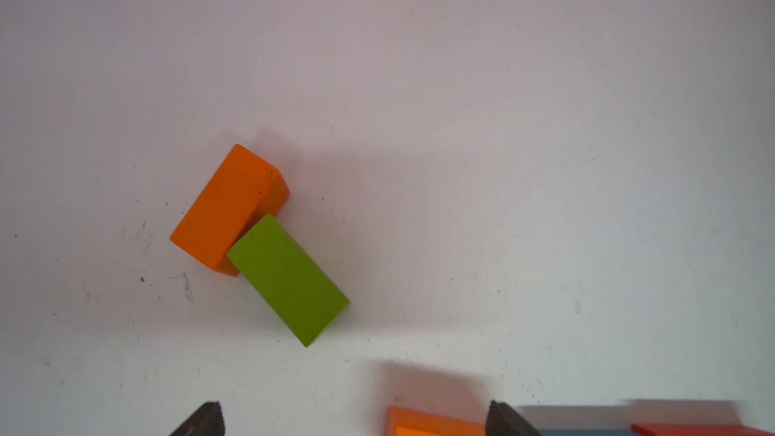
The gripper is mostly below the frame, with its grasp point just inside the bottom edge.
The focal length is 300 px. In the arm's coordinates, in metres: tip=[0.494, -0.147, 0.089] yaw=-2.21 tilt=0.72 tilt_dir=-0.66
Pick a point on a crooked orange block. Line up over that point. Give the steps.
Crooked orange block: at (247, 192)
Where the gripper would land: (349, 382)
Offset right in the image ≈ -0.054 m
Offset up in the image ≈ 0.092 m
Image right, in the arm's axes = (cos(yaw), sin(yaw)) = (cos(-2.21), sin(-2.21)) = (-0.597, -0.803)
Image up, in the arm's axes = (-sin(yaw), cos(yaw)) = (0.803, -0.597)
Move = offset right × image right + offset up × image up = -0.054 × (-0.597, -0.803) + 0.092 × (0.803, -0.597) = (0.106, -0.012) m
Target = tip + move = (0.494, -0.147) + (0.106, -0.012) = (0.600, -0.159) m
Distance to move = √(0.106² + (-0.012)²) = 0.107 m
Already lined up (within 0.02 m)? 0.107 ≥ 0.02, so no
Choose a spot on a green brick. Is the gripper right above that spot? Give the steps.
Green brick: at (303, 296)
Where the gripper would land: (349, 382)
Offset right in the image ≈ -0.023 m
Offset up in the image ≈ 0.040 m
Image right, in the arm's axes = (cos(yaw), sin(yaw)) = (cos(-2.21), sin(-2.21)) = (-0.597, -0.803)
Image up, in the arm's axes = (-sin(yaw), cos(yaw)) = (0.803, -0.597)
Move = offset right × image right + offset up × image up = -0.023 × (-0.597, -0.803) + 0.040 × (0.803, -0.597) = (0.046, -0.005) m
Target = tip + move = (0.494, -0.147) + (0.046, -0.005) = (0.540, -0.152) m
Distance to move = √(0.046² + (-0.005)²) = 0.046 m
Lined up (within 0.02 m)? 0.046 ≥ 0.02, so no
